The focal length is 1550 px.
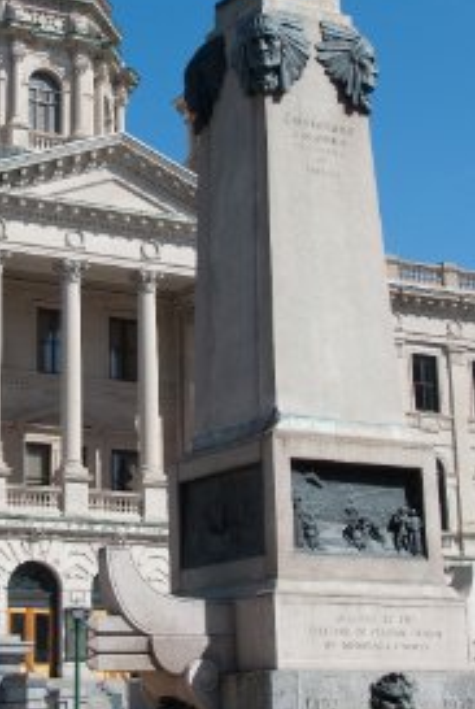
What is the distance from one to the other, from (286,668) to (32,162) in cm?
4038

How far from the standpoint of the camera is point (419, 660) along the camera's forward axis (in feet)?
39.0

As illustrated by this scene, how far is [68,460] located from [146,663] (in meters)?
38.1

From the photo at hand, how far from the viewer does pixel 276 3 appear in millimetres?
13412

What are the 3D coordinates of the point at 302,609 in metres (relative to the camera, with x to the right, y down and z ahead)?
(0.46, 1.82, 11.44)

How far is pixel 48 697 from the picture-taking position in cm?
4028

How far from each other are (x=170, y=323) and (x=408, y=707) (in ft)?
149

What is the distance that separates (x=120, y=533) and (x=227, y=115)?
3626 cm

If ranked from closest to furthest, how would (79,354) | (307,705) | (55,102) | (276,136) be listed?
(307,705) < (276,136) < (79,354) < (55,102)

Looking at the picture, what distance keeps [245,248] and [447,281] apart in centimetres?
5072

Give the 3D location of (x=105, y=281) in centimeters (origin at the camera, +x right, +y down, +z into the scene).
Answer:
(-456, -250, 5329)

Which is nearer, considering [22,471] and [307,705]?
[307,705]

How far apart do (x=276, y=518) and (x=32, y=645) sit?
35.7 meters

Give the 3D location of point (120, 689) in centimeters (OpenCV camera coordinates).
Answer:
(-303, 858, 4080)

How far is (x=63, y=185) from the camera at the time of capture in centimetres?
5090

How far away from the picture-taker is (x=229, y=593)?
473 inches

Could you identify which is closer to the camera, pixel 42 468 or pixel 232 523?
pixel 232 523

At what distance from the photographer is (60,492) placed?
159ft

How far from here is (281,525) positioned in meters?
11.7

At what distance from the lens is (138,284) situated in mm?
51853

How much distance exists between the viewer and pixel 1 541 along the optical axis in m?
46.6

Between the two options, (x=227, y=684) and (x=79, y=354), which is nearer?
(x=227, y=684)

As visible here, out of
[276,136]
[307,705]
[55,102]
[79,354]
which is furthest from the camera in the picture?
[55,102]
